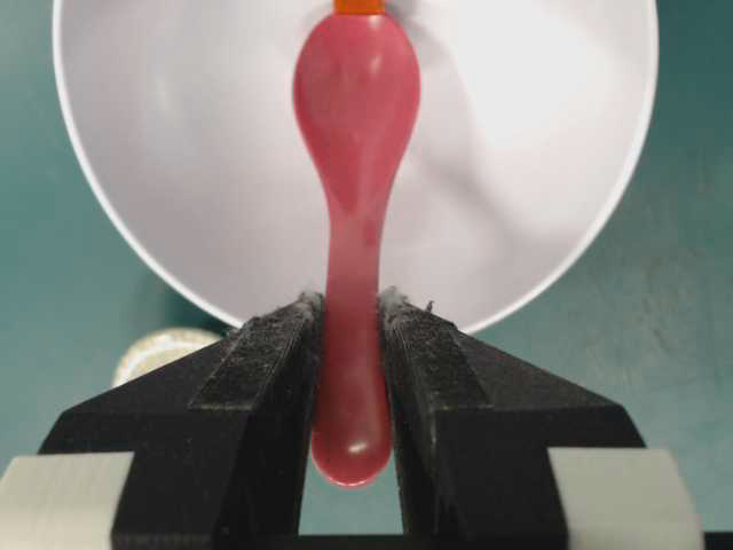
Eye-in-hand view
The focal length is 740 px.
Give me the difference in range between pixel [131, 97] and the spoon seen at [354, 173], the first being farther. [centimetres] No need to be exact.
4 centimetres
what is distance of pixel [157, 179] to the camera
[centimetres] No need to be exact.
22 centimetres
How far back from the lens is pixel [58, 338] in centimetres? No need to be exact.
31 centimetres
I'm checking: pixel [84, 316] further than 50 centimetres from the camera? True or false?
false
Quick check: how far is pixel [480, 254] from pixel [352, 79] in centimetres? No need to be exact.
7 centimetres
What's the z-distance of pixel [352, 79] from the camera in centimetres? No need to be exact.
18 centimetres
